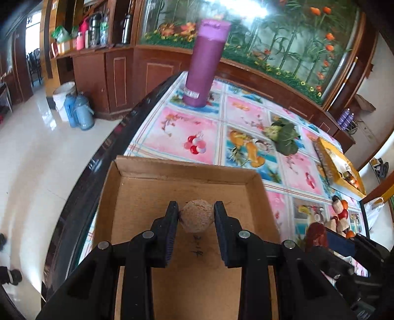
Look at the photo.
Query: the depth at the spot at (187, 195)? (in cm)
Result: 19.9
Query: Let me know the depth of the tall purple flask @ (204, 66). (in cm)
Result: 26.8
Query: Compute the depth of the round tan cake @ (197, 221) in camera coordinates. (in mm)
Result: 108
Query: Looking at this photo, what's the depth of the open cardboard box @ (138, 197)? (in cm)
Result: 18.3
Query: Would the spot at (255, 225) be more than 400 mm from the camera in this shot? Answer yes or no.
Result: No
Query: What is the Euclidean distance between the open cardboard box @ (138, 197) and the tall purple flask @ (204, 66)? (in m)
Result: 0.278
